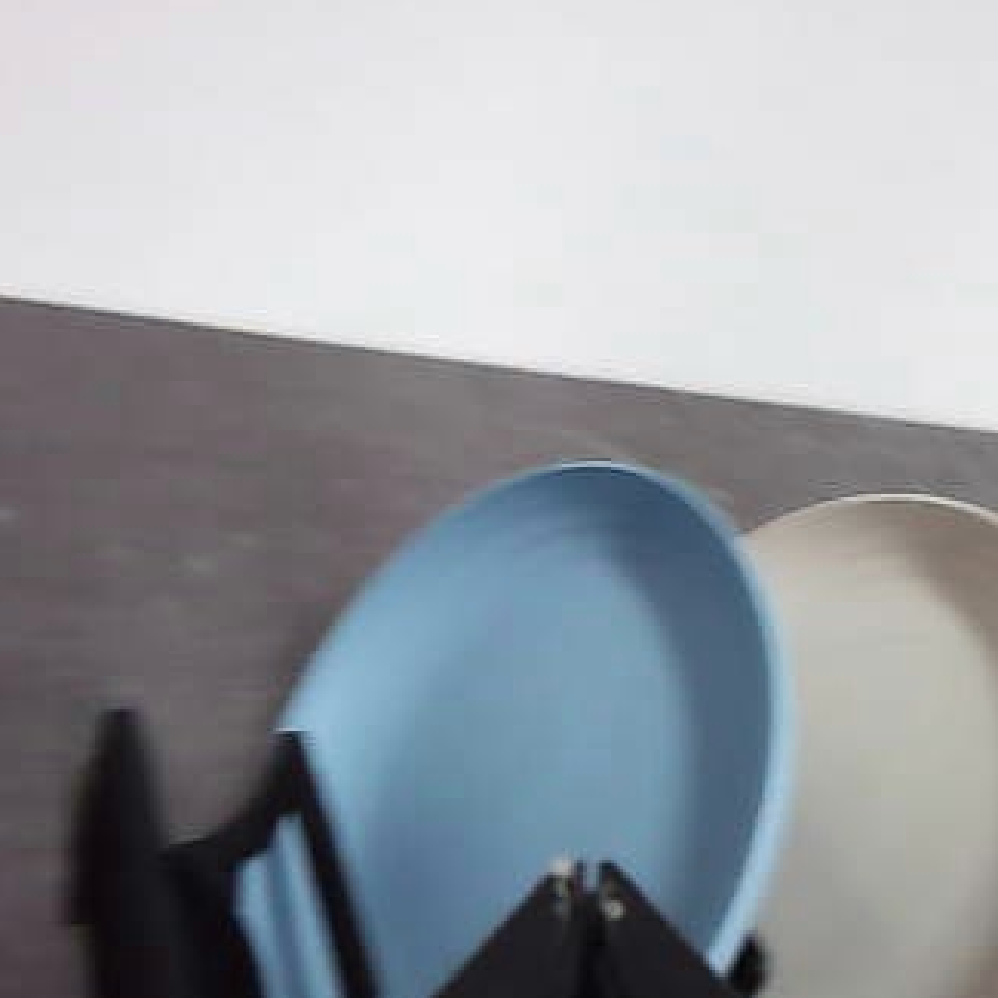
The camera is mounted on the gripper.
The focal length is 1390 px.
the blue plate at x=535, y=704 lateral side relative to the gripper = left
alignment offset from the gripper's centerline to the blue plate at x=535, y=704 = left: 15 millimetres, down: 99 millimetres
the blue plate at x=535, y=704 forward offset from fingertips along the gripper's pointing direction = 275 millimetres
